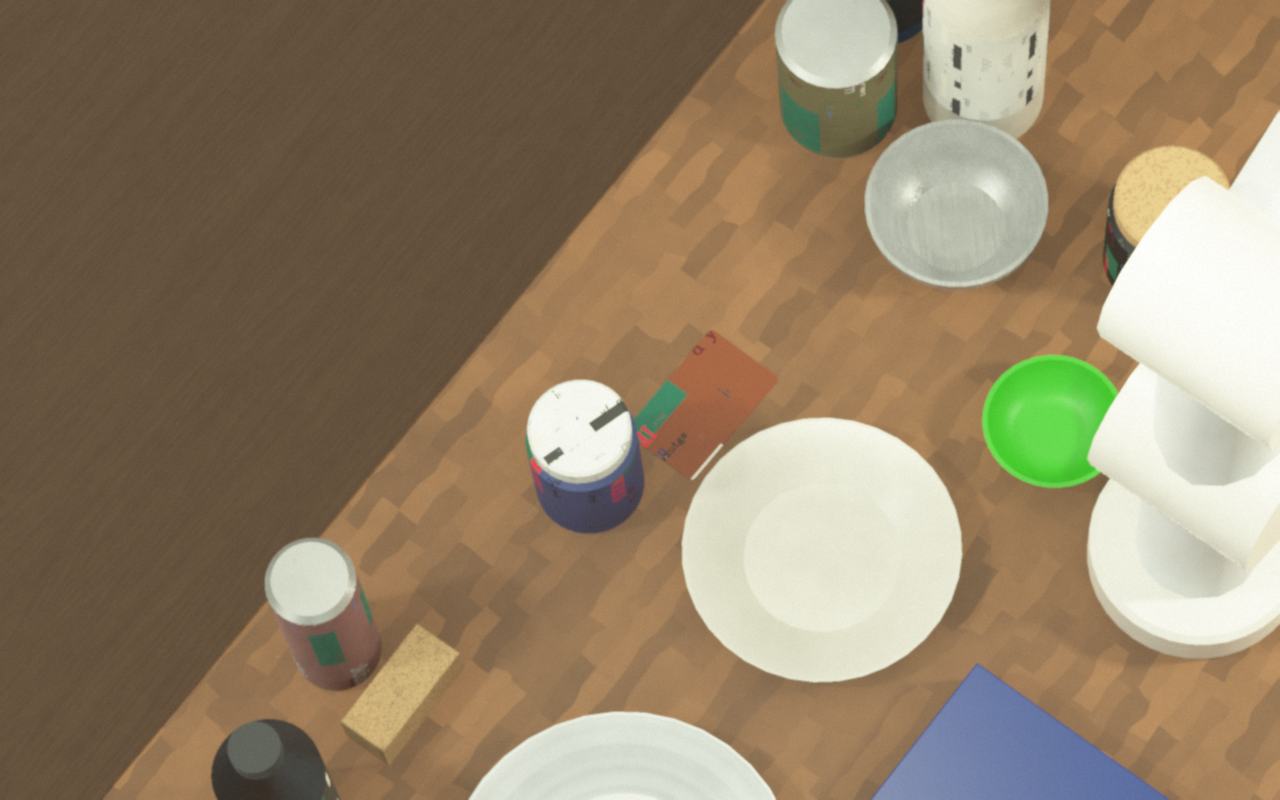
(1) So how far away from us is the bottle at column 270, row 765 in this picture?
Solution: About 2.33m
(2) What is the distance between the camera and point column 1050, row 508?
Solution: About 2.54m
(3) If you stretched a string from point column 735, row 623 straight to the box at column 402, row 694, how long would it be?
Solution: About 0.20m
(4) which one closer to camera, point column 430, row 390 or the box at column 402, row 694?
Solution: The box at column 402, row 694
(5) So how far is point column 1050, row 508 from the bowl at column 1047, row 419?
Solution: About 0.06m
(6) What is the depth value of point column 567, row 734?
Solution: About 2.48m
